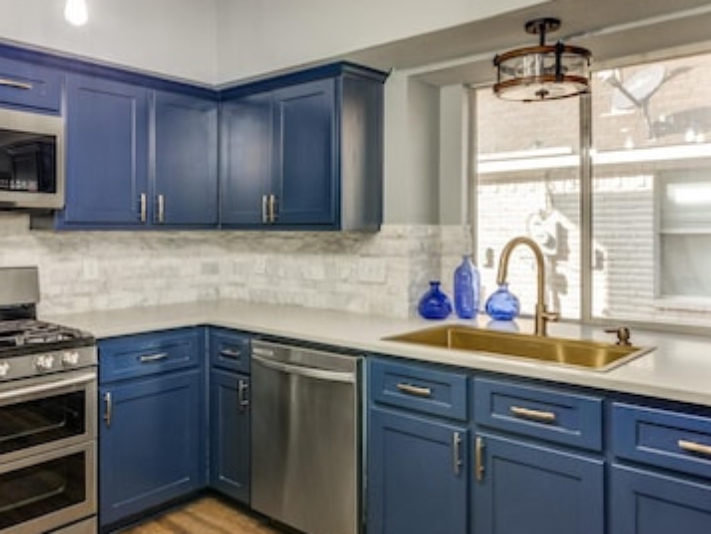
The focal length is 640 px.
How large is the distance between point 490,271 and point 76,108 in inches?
86.6

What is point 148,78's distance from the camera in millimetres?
3227

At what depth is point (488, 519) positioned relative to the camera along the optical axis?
7.42 feet

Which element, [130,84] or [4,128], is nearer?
[4,128]

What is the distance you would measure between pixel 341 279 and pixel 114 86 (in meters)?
1.53

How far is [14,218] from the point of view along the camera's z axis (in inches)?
119

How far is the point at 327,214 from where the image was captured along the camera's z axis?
10.2ft

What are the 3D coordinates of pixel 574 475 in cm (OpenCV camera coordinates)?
(67, 63, 205)

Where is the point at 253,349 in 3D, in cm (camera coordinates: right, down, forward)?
(-47, 37, 295)

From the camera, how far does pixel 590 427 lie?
6.58 ft

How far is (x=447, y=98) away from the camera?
3.36 metres

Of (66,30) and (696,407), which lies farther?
(66,30)

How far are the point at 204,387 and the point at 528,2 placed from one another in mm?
2250

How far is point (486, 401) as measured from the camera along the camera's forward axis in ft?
7.33

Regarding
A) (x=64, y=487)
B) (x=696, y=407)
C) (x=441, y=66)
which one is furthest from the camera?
(x=441, y=66)

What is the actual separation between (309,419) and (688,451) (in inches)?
56.5

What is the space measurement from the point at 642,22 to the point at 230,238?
2547 mm

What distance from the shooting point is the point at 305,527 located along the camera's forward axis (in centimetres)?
279

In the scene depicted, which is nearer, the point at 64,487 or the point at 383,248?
the point at 64,487

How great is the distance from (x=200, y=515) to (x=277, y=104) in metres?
2.06

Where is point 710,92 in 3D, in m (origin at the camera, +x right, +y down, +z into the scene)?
(1.48, -0.73, 2.69)

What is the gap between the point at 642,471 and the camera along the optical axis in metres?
1.92

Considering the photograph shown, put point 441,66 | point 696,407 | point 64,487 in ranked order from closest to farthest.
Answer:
point 696,407
point 64,487
point 441,66
